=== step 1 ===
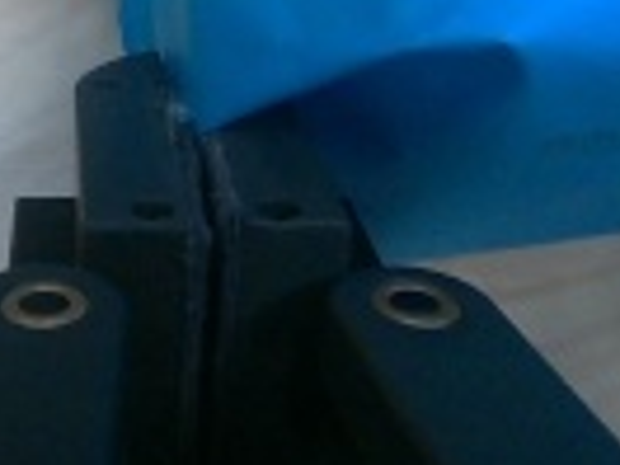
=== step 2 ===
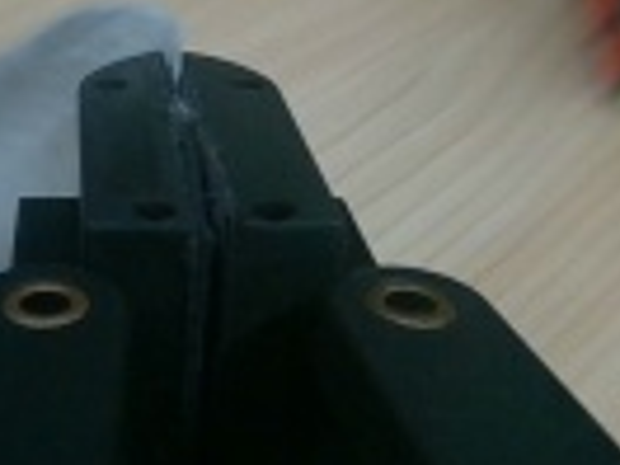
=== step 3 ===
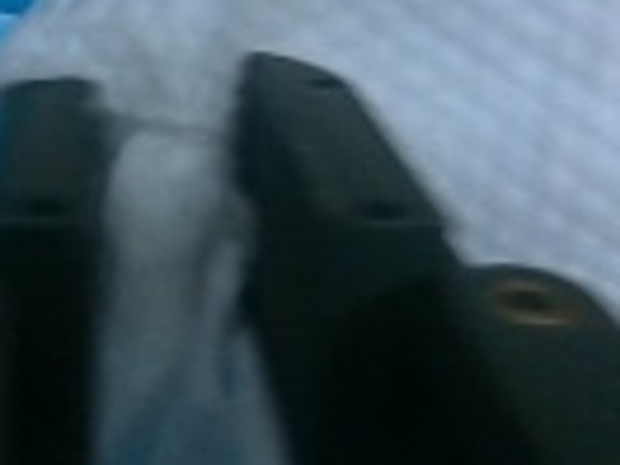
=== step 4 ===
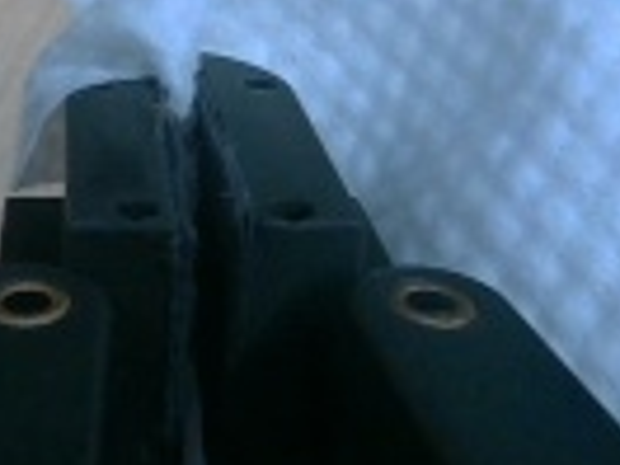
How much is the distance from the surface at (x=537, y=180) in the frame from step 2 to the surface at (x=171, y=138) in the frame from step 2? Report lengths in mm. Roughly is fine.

191

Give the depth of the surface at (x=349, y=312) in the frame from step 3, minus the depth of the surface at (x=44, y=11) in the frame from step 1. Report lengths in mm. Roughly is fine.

-60

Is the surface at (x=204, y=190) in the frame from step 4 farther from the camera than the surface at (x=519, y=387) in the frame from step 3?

yes

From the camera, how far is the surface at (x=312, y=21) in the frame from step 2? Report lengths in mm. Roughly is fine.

288

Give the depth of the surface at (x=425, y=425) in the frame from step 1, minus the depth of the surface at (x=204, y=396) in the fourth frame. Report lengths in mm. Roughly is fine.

-23

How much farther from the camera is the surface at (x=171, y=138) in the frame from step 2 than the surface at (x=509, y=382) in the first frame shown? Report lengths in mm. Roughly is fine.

24

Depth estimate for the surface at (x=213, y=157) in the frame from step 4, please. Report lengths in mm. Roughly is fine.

93

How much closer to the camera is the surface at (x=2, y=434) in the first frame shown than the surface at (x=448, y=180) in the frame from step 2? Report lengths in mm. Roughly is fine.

209

